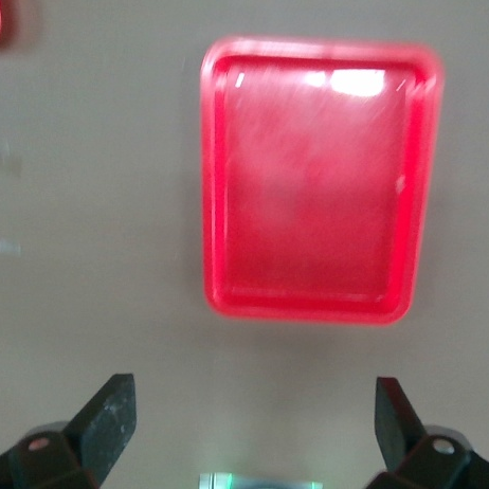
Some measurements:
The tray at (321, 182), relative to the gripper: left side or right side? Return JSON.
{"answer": "right"}

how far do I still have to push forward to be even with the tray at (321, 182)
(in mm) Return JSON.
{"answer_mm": 360}

